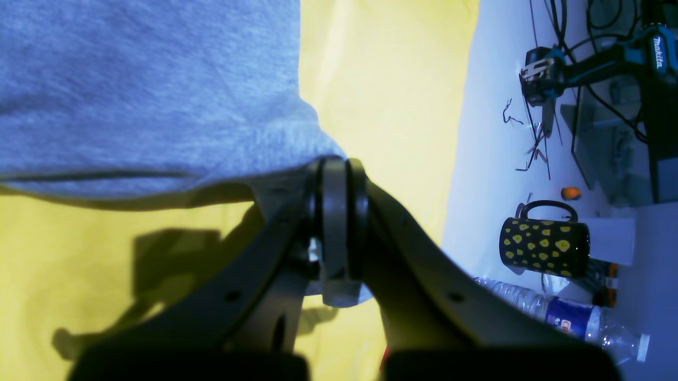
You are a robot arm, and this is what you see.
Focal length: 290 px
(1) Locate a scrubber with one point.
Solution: I can't answer that: there isn't a scrubber in the photo.
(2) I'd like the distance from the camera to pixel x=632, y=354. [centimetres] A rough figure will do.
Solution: The distance between the lens and pixel x=632, y=354 is 29 centimetres.
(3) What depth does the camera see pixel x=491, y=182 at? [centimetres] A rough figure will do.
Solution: In this image, the depth of pixel x=491, y=182 is roughly 44 centimetres.
